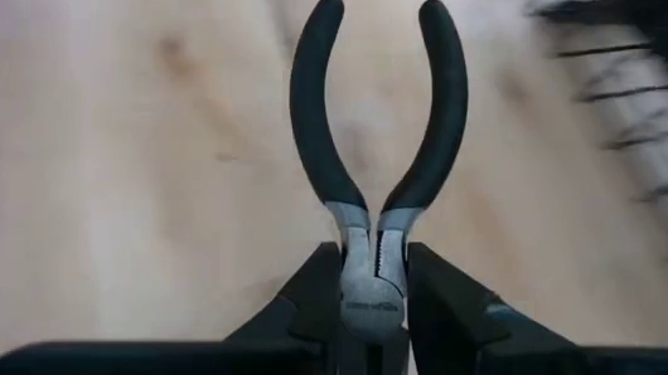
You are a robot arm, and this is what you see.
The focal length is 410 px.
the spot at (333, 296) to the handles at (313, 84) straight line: 6 cm
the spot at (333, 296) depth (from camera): 7 cm
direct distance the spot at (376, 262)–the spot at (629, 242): 20 cm
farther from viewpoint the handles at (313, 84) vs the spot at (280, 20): The spot at (280, 20)
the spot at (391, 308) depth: 9 cm
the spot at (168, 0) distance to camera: 19 cm
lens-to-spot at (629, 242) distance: 22 cm
